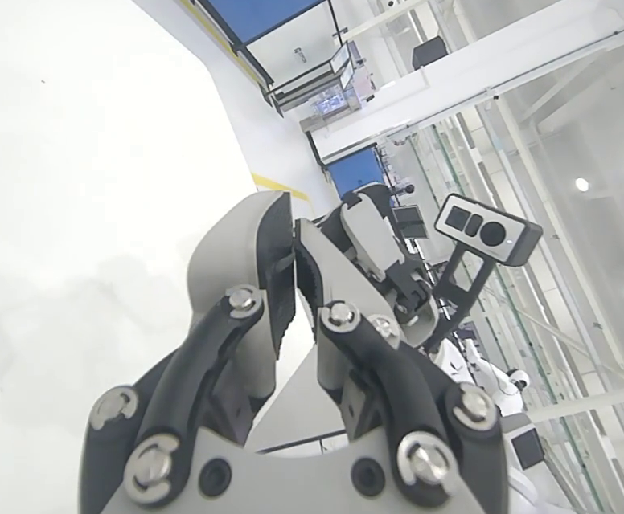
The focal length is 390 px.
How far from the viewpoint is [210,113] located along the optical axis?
0.594 meters

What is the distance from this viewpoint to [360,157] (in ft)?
13.846

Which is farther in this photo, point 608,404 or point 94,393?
point 608,404

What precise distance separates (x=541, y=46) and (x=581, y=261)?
257.8 cm

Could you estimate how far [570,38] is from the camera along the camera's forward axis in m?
2.633

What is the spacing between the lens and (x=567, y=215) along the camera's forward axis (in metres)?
4.192

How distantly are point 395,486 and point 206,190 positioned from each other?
47.1cm

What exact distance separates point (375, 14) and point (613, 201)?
3.252 metres

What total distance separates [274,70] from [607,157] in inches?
125.15

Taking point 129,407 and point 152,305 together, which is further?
point 152,305

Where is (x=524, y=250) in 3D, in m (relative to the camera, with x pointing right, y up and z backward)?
(0.144, 0.006, -0.257)

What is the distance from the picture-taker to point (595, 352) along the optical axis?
437.6 cm

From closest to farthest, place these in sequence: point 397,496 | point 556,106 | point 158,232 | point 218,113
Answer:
1. point 397,496
2. point 158,232
3. point 218,113
4. point 556,106

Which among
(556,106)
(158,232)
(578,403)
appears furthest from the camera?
(578,403)

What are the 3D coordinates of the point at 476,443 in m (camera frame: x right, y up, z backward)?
(0.030, -0.034, -0.072)

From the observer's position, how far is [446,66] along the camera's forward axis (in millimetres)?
3084

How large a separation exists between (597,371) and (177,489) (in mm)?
5587

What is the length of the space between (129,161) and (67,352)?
0.671ft

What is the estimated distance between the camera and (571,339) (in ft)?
14.943

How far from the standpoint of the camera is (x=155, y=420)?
7.1 centimetres

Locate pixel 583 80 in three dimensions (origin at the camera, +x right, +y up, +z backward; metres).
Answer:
(2.475, 1.617, -3.301)

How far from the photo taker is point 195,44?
210.5cm

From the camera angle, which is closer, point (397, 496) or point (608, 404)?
point (397, 496)
